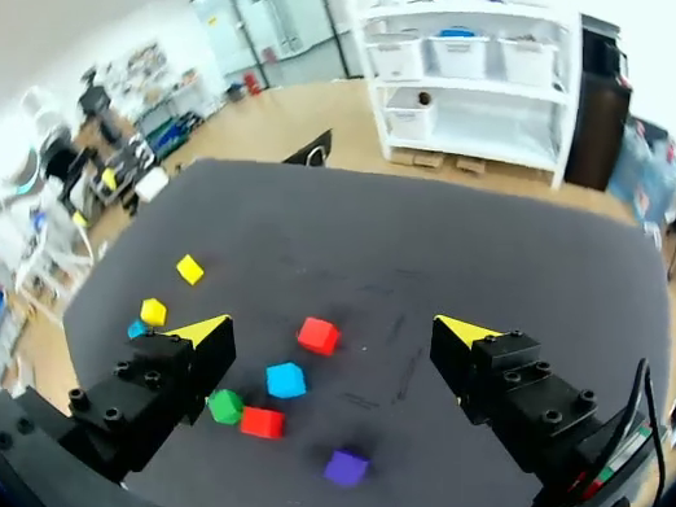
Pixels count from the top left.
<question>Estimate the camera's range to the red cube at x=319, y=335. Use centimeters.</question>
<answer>27.9 cm</answer>
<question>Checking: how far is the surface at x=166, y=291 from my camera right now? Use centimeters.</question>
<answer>42.1 cm</answer>
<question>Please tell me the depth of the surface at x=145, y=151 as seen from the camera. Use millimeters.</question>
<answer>2765 mm</answer>
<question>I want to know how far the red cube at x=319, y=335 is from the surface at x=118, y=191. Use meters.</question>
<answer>3.803 m</answer>
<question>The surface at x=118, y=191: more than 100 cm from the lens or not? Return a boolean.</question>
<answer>true</answer>
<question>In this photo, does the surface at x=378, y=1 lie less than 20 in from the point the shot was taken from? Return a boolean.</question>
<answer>false</answer>
